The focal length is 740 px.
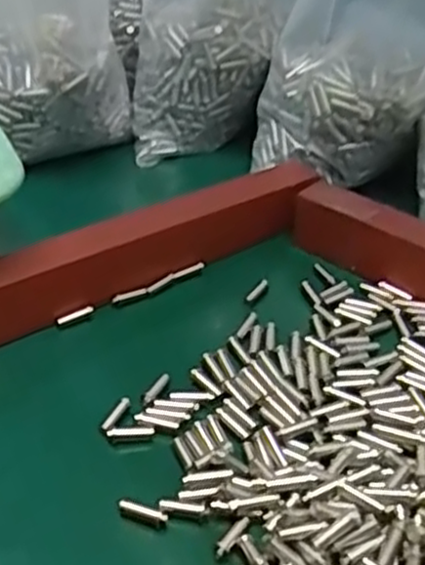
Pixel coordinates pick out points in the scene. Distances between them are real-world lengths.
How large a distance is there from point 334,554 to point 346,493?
0.03 meters

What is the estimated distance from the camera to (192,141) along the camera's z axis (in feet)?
1.90

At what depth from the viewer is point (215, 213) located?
17.36 inches

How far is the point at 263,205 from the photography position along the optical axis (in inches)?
17.99

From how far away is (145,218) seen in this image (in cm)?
42.4

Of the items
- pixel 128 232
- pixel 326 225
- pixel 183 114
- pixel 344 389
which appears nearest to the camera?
pixel 344 389

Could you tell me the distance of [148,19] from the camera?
0.55 meters

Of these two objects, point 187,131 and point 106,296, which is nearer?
point 106,296

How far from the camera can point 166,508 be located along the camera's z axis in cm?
30.7

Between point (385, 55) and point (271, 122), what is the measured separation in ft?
0.29

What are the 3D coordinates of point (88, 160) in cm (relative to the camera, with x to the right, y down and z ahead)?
(-9.6, -9.4, 56.4)

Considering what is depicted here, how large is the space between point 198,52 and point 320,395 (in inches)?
11.19

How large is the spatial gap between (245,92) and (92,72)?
0.12 metres

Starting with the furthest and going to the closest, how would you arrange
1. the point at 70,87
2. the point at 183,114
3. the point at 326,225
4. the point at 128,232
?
the point at 183,114 > the point at 70,87 > the point at 326,225 > the point at 128,232

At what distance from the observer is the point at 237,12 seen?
1.796 ft

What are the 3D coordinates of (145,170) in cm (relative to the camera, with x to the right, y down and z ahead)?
(-5.2, -8.7, 56.9)

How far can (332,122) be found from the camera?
48.6 cm

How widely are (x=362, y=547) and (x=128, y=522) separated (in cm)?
9.4

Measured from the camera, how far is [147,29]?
0.56 meters

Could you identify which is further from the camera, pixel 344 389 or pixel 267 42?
pixel 267 42

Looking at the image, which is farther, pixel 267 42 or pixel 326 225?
pixel 267 42

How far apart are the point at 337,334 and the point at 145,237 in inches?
4.70

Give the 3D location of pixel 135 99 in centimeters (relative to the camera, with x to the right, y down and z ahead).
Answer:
(-6.1, -14.5, 57.9)
